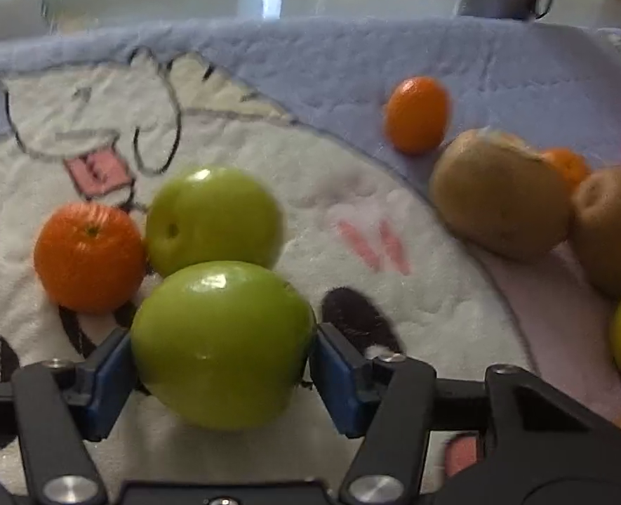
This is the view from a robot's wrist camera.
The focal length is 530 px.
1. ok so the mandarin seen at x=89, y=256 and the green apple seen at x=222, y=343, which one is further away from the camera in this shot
The mandarin, I'd say.
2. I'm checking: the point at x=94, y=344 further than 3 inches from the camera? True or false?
True
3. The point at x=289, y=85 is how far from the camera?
Depth: 11.2 inches.
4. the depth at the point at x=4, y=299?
6.8 inches or so.
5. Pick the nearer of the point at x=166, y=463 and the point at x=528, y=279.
The closer one is the point at x=166, y=463.
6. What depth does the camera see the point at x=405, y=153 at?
Approximately 10.5 inches.
